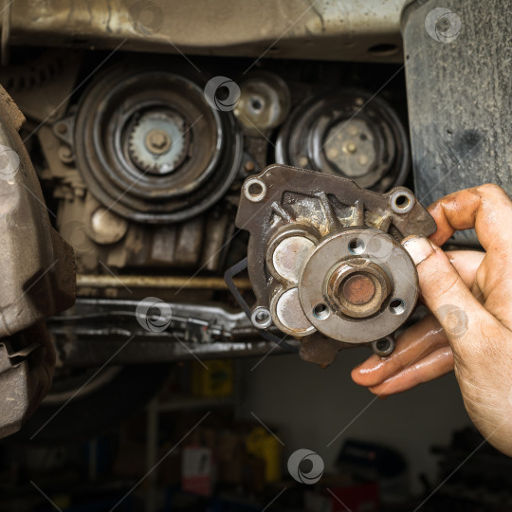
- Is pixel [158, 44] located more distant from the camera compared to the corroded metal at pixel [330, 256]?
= yes
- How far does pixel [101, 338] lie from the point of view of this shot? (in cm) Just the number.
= 79.3
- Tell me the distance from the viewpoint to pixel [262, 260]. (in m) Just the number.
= 0.599
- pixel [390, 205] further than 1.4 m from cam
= no
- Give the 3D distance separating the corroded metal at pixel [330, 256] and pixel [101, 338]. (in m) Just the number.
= 0.292
